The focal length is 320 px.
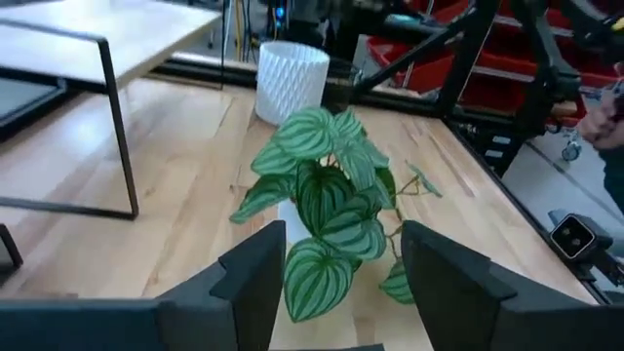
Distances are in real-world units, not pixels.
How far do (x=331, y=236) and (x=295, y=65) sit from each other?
0.39m

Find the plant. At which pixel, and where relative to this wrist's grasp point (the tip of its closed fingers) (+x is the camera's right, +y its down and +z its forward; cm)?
[331,195], offset (0.5, -0.5, 16.4)

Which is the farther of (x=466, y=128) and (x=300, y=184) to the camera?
(x=466, y=128)

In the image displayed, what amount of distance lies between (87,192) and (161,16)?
30.4cm

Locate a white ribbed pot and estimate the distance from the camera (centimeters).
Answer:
(292, 79), 56.4 centimeters

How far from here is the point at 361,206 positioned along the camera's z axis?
0.26 meters

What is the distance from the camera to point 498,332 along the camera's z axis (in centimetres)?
5.8

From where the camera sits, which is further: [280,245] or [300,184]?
[300,184]

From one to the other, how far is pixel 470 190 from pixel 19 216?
0.61 meters

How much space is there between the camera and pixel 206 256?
309 millimetres

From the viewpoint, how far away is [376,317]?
11.51 inches

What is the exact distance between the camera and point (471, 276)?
0.07m

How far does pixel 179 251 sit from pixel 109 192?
122 mm

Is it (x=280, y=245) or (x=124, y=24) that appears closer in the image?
(x=280, y=245)

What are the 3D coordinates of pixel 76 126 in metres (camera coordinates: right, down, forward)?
(-0.337, -0.075, 0.442)

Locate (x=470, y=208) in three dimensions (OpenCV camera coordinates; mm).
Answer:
(248, 46, 502)

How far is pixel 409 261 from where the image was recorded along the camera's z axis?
0.318 ft

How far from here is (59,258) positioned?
11.01 inches

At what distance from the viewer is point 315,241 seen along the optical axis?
241mm
